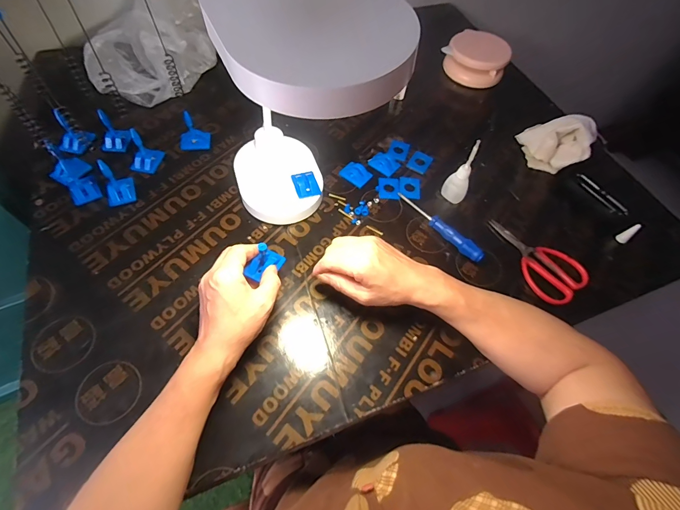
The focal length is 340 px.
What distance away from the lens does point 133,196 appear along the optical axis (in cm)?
48.1

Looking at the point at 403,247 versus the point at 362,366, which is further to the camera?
the point at 403,247

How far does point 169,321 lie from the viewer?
1.313 ft

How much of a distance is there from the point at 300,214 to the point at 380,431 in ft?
1.15

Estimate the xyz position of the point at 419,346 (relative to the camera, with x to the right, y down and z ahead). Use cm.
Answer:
(9.5, 11.1, 40.8)

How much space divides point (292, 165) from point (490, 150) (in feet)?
1.12

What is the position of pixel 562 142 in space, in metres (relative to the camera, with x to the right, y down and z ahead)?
(0.357, -0.180, 0.543)

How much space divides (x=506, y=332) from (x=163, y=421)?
0.35 meters

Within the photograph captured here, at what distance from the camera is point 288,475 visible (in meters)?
0.52

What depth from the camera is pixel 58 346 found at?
14.85 inches

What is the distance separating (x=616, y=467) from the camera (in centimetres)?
24.5

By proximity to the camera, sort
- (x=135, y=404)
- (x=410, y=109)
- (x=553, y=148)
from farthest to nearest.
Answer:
(x=410, y=109), (x=553, y=148), (x=135, y=404)

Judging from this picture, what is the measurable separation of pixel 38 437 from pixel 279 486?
1.044 ft

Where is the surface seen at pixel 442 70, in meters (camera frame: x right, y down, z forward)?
(0.209, -0.376, 0.690)

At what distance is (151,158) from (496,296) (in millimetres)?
516

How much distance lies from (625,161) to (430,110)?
1836mm

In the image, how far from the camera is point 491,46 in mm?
666

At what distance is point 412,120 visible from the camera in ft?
2.04

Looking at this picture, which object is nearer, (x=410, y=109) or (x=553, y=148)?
(x=553, y=148)

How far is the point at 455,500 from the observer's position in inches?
10.10

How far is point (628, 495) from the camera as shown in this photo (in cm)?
22.1

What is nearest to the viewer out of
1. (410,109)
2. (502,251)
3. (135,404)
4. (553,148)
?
(135,404)
